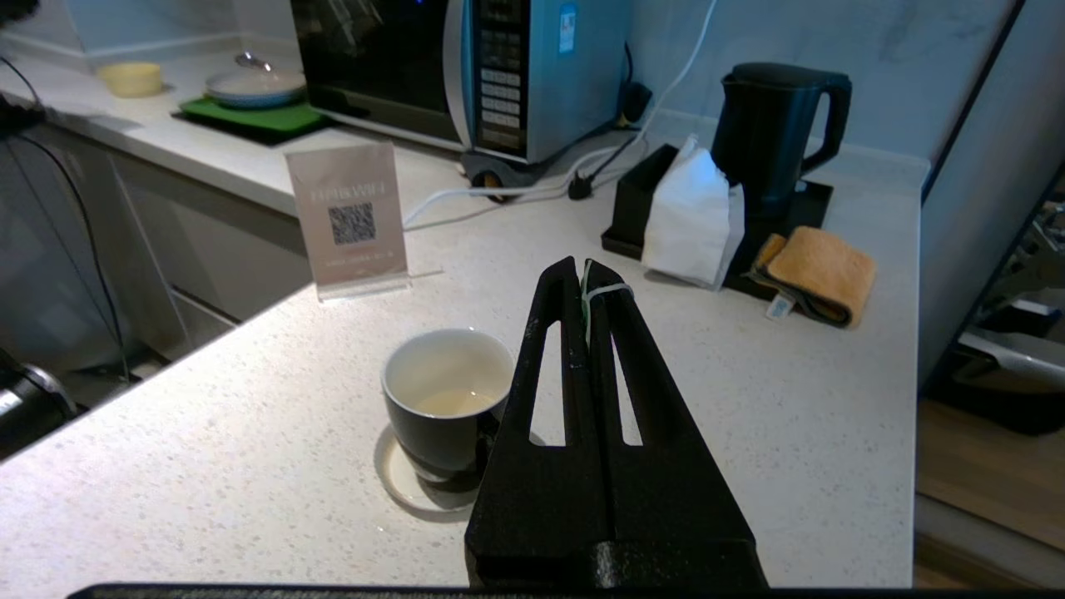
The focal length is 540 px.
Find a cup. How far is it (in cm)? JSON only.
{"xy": [449, 368], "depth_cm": 40.2}
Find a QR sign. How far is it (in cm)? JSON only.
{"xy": [353, 223], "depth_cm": 55.5}
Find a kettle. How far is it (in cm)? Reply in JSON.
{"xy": [775, 90], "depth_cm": 66.4}
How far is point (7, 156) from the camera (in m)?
1.233
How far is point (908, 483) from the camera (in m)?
0.415
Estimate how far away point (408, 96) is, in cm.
85.7
